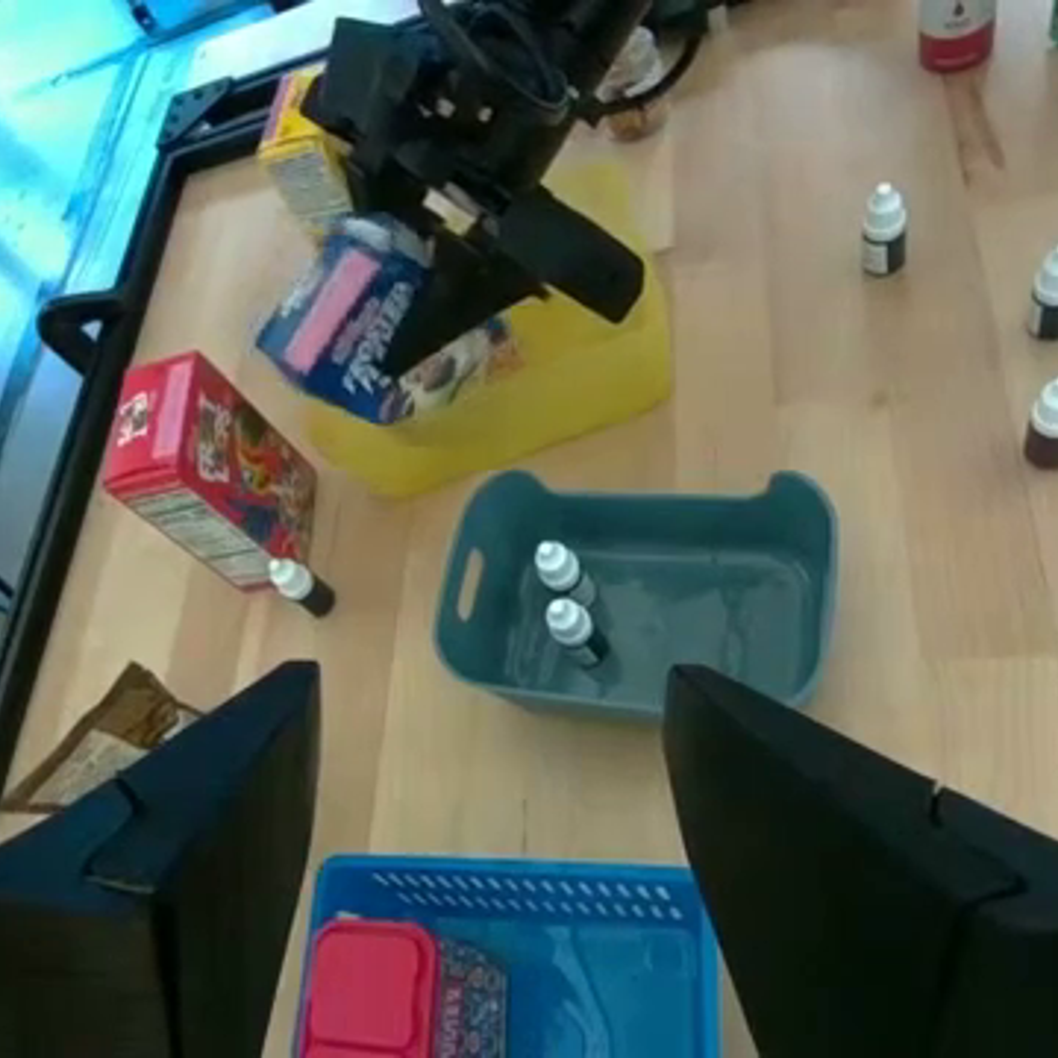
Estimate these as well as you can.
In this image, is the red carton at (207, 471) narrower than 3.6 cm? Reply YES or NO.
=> NO.
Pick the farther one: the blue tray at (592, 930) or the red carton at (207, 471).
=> red carton
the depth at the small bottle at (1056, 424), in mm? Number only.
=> 363
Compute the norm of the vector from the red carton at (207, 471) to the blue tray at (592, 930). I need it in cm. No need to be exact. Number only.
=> 26
